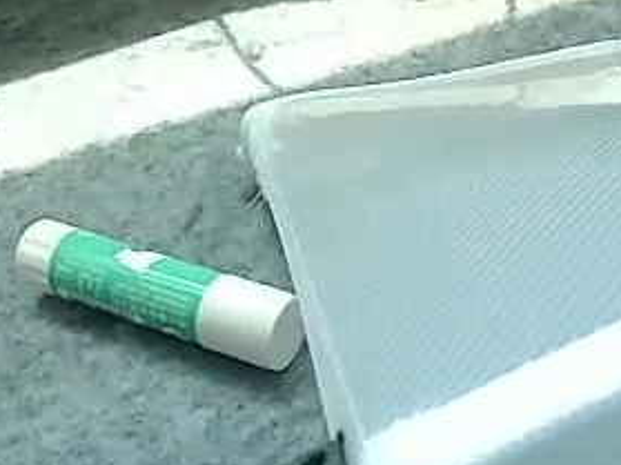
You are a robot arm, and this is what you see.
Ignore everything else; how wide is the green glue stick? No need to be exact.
18 millimeters
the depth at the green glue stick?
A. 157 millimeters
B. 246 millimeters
B
